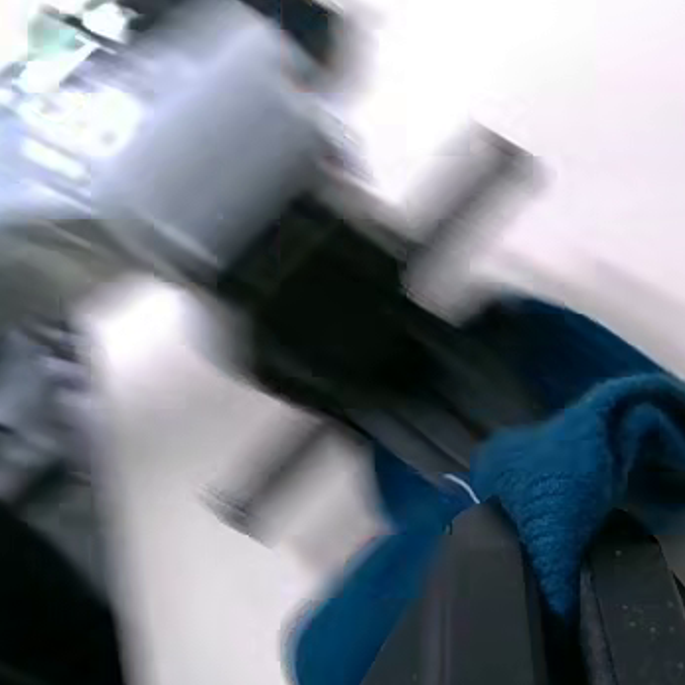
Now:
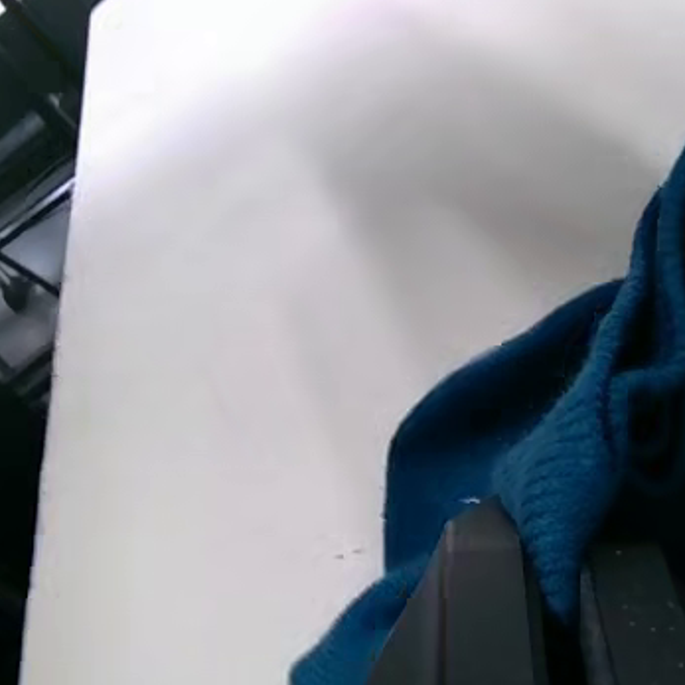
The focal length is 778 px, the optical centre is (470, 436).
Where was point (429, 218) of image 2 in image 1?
hidden
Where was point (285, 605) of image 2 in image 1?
[310, 514]
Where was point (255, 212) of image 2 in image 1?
hidden
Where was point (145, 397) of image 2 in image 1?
[188, 432]
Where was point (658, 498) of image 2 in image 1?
[484, 364]
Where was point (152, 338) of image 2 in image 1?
[185, 396]
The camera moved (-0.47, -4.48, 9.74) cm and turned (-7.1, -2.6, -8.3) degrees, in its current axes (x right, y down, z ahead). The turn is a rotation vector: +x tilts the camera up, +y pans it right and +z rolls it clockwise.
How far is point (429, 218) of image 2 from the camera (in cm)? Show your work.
Same point in image 1: hidden, so can't triangulate
Estimated depth ≈ 20.1 cm
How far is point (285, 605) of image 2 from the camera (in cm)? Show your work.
Same point in image 1: (310, 514)
Lens distortion: small
With the camera's turn undone = (310, 514) rotated by (7.1, 2.6, 8.3) degrees = (344, 396)
Disparity in y = 396 - 605 = -209 px
Pixels from centre = 396 - 436 = -40 px
Depth = (focal length · move down - pixels from centre · move ahead) / disparity = (778 · (-4.48) - (-40) · 9.74) / (-209) = (-3485.44 - (-389.6)) / (-209) = -3095.84 / (-209) = 14.8 cm
